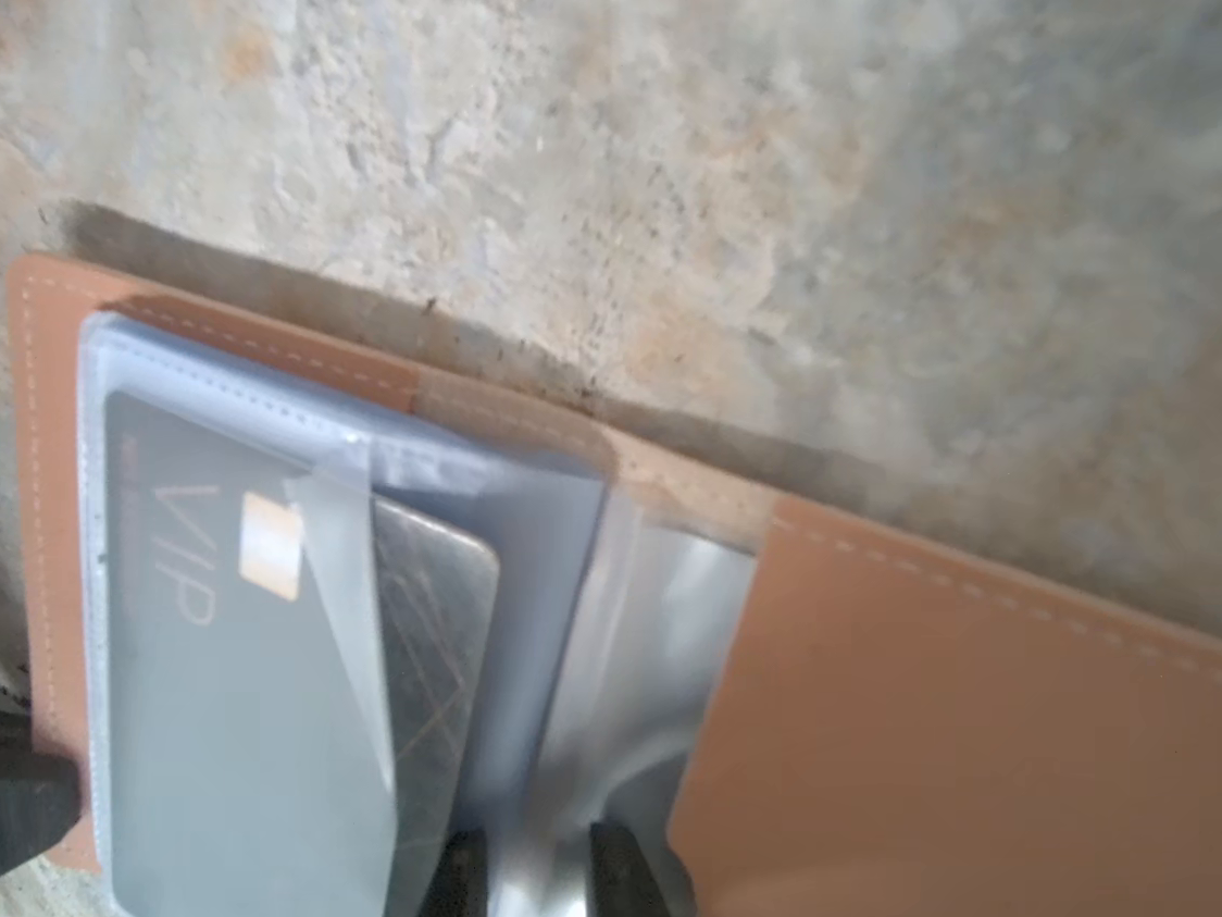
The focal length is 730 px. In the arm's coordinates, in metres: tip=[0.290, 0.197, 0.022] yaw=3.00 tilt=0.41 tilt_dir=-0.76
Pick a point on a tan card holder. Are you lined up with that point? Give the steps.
Tan card holder: at (1040, 823)
Going straight down, the gripper lands at: (552, 822)
Error right in the picture: about 0.059 m
Error up in the picture: about 0.012 m
Picture right, in the arm's axes = (cos(yaw), sin(yaw)) = (cos(3.00), sin(3.00)) = (-0.990, 0.141)
Picture up, in the arm's axes = (-sin(yaw), cos(yaw)) = (-0.141, -0.990)
Move = error right * picture right + error up * picture up = 0.059 * (-0.990, 0.141) + 0.012 * (-0.141, -0.990) = (-0.060, -0.004) m
New position = tip + move = (0.290, 0.197) + (-0.060, -0.004) = (0.230, 0.193) m
Length of the move = sqrt((-0.060)^2 + (-0.004)^2) = 0.060 m
Lined up (within 0.02 m)? 0.060 >= 0.02, so no
